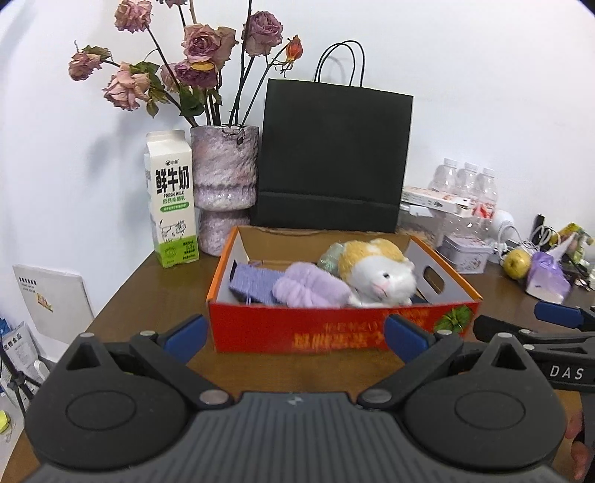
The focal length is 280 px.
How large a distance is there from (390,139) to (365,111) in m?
0.063

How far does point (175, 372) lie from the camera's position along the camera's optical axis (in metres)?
0.068

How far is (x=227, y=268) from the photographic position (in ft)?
1.139

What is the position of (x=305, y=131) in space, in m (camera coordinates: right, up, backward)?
(0.016, 0.192, -0.429)

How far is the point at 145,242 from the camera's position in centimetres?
61.3

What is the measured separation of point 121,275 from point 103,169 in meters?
0.291

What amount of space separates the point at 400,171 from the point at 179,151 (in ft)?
1.211

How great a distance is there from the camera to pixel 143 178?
1.809ft

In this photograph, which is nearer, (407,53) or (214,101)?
(214,101)

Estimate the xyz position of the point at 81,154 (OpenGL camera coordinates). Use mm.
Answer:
(-538, 237, -514)

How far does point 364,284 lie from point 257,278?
146mm

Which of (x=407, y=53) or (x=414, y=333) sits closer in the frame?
(x=414, y=333)

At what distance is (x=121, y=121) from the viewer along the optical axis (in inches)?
19.49

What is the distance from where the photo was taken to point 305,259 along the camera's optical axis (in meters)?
0.494

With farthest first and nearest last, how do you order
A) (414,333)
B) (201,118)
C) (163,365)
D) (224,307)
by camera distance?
1. (201,118)
2. (224,307)
3. (414,333)
4. (163,365)

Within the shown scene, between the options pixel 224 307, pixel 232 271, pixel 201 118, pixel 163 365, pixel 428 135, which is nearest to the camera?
pixel 163 365

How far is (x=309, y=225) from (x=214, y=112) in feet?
0.831

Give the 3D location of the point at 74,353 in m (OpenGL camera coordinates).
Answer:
(-0.074, -0.035, -0.066)

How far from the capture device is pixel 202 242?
0.508 meters

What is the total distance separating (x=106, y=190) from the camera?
556mm

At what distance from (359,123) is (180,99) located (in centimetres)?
30.2

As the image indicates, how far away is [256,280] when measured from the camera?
0.366 meters

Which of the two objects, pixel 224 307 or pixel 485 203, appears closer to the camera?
pixel 224 307
